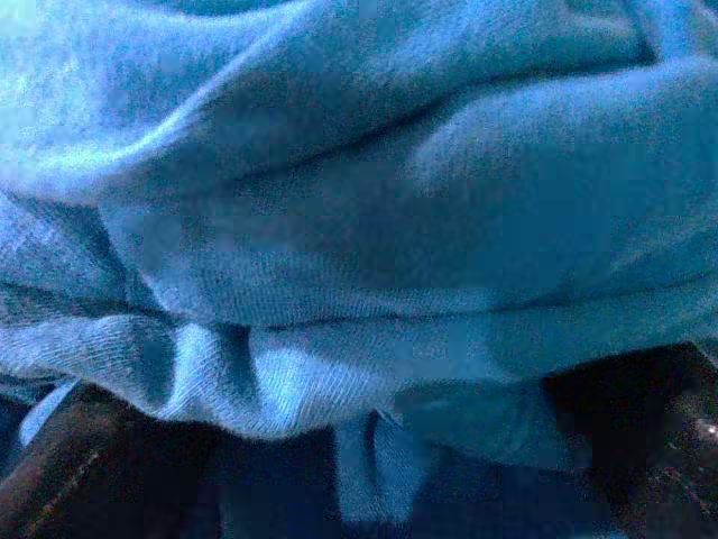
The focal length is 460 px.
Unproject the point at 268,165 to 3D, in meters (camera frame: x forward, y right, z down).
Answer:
(0.053, -0.011, -0.012)

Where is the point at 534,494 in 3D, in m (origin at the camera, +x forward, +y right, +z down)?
(0.086, 0.032, 0.042)

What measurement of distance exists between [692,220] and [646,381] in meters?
0.025

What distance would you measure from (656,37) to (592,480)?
7.0 centimetres

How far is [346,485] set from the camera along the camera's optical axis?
8.8 cm

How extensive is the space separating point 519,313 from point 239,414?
0.040m

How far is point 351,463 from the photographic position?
0.088 metres

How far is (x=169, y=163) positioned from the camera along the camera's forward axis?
5.1 cm

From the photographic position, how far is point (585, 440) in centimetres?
7.7

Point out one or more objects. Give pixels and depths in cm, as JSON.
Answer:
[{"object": "light blue garment", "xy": [359, 225], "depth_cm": 5.7}]

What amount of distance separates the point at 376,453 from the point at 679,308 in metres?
0.056

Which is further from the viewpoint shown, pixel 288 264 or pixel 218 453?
pixel 218 453

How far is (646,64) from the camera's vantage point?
0.199 ft

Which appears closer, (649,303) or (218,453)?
(649,303)

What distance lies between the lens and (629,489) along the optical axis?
0.230 feet

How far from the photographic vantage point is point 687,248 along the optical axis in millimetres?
61

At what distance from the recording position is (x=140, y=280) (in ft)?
0.198
